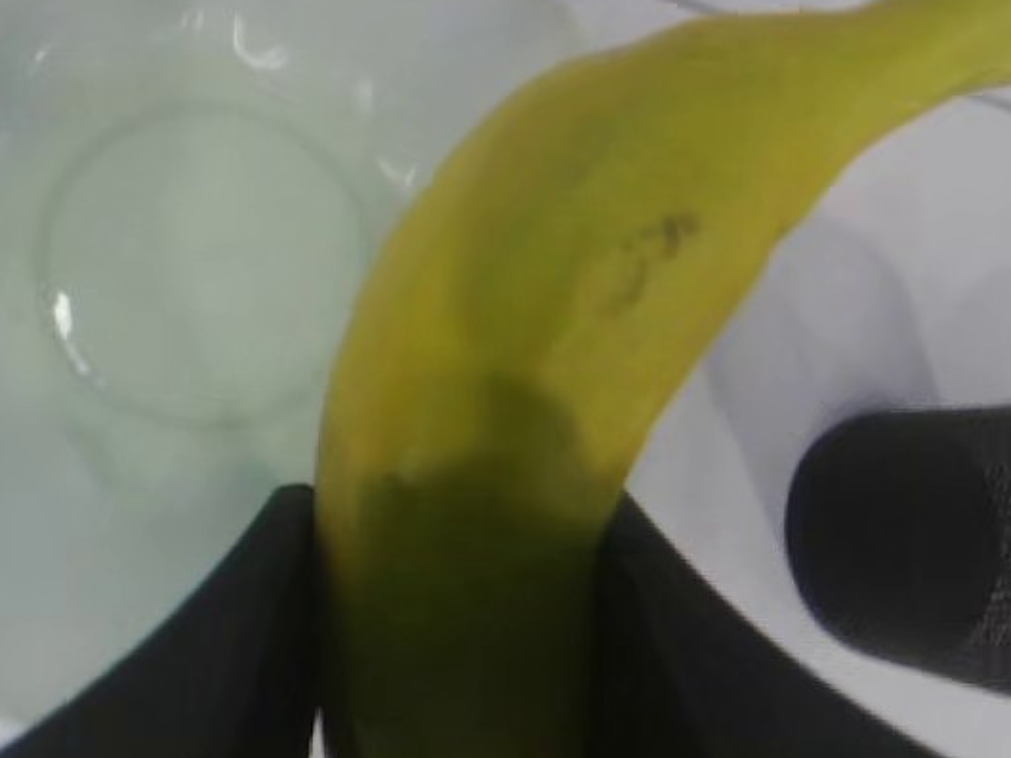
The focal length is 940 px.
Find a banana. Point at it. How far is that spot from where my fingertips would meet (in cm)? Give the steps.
Where the fingertips would meet: pixel (450, 556), depth: about 12.0 cm
Banana: pixel (586, 340), depth: about 8.7 cm
Forward = object depth - fingertip depth = 8.7 - 12.0 = -3.3 cm
Right of the fingertips: about 1.2 cm
Down from the fingertips: about -2.9 cm
Straight-line distance = sqrt(forward^2 + right^2 + down^2) = sqrt((-3.3)^2 + 1.2^2 + (-2.9)^2) = 4.6 cm
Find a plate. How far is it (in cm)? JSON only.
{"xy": [185, 264], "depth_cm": 26.6}
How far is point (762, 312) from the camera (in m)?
0.322
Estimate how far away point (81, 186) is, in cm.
25.9
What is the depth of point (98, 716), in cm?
7.1
